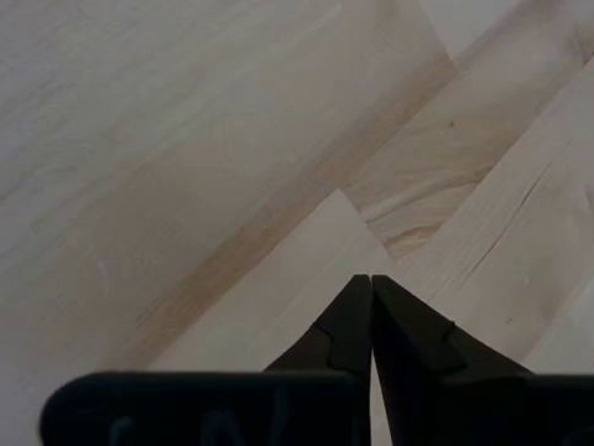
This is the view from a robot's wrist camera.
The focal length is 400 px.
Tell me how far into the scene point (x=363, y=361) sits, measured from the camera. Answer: Looks like 6.1 centimeters.
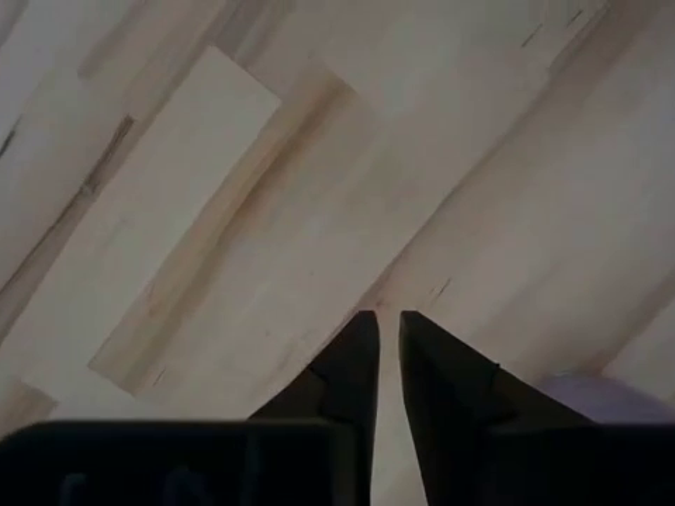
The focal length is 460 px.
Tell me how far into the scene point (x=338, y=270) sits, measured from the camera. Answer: Looks like 24.0 centimeters.
